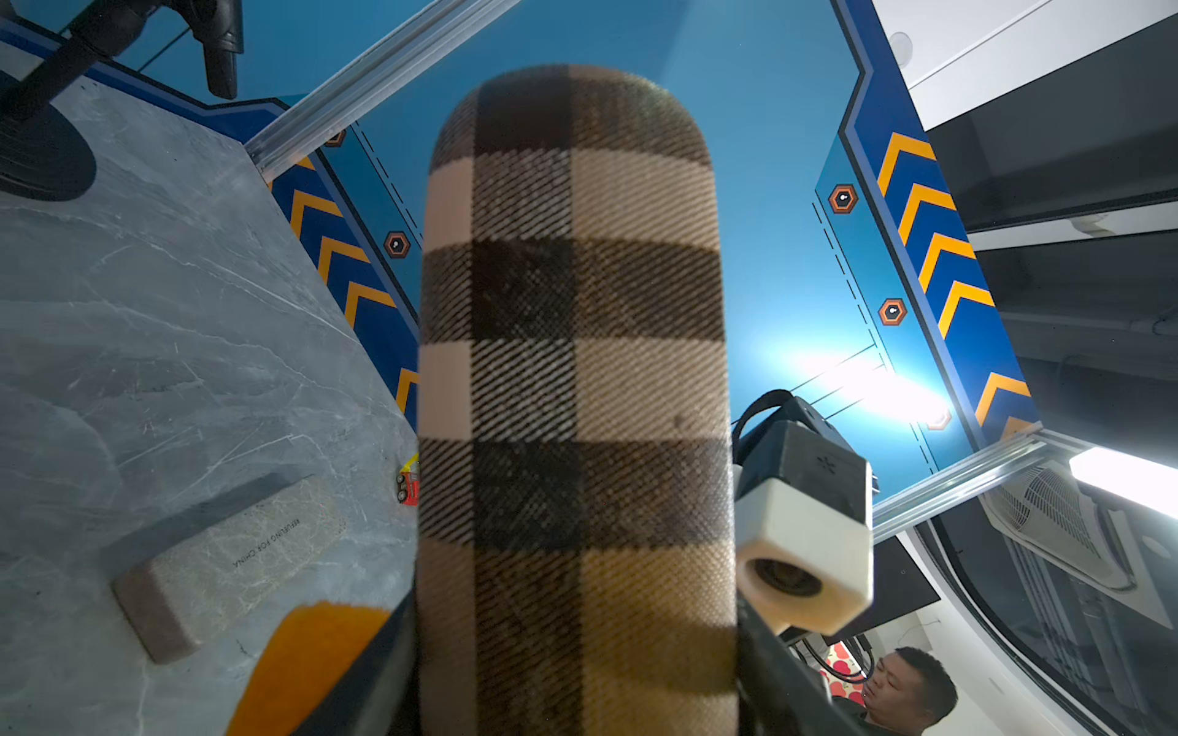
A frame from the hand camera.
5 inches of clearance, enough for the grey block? yes
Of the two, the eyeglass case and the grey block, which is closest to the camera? the eyeglass case
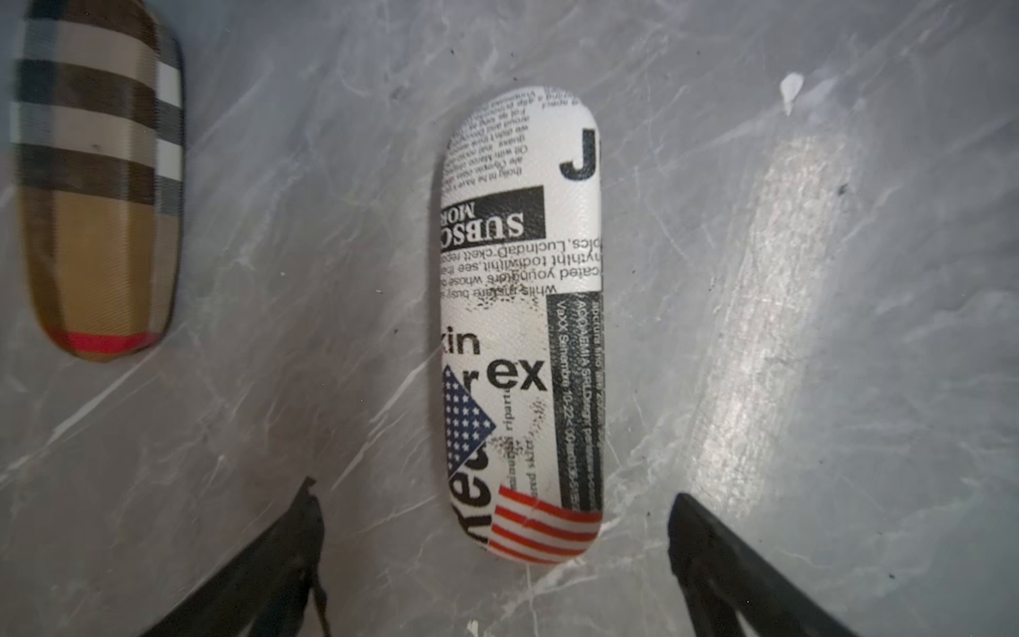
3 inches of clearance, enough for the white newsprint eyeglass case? yes
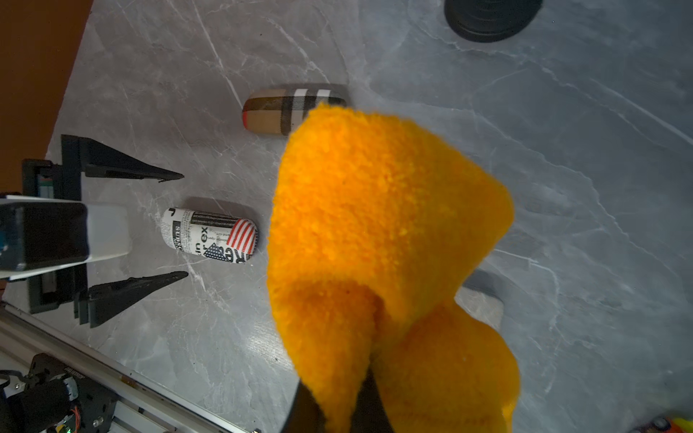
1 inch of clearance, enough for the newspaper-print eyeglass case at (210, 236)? no
